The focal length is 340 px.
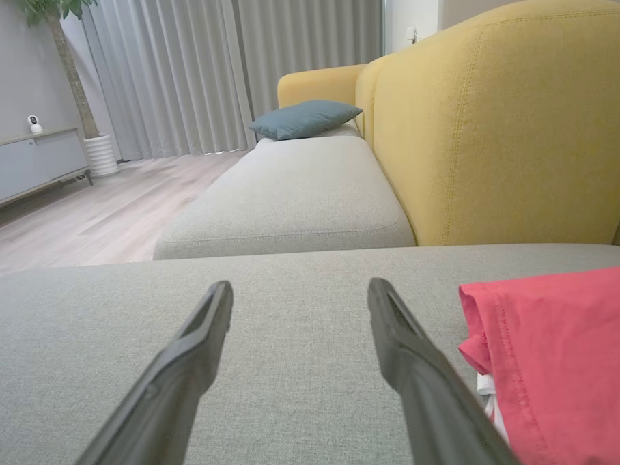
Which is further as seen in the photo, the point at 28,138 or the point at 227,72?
the point at 227,72

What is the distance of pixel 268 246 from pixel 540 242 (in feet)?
1.569

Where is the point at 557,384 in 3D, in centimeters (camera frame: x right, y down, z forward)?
(13.6, 8.3, 18.0)

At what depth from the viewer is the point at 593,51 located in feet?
1.558

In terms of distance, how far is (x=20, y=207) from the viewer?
2529mm

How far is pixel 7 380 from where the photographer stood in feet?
0.956

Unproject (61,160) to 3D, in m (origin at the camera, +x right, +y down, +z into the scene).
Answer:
(-2.010, -0.583, 2.663)

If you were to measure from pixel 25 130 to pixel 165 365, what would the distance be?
3.631m

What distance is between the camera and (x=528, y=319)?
21.5 centimetres

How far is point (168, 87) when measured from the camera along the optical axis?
3.733 m

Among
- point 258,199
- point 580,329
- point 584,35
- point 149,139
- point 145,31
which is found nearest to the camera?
point 580,329

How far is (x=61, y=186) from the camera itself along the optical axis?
3110mm

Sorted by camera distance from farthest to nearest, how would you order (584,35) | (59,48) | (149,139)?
(149,139) > (59,48) > (584,35)

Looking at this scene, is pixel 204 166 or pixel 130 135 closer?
pixel 204 166

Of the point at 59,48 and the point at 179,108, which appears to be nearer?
the point at 59,48

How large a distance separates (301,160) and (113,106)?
3689mm

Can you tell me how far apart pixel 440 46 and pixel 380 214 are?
0.319 m

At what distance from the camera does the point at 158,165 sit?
3.581 metres

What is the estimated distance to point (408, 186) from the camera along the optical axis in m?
0.776

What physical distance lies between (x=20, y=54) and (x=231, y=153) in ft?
6.377

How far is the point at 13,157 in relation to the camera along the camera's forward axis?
2.231 meters

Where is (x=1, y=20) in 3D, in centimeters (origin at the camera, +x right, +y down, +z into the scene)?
(-242.2, -167.7, 256.7)

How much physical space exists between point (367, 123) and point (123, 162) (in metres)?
3.386
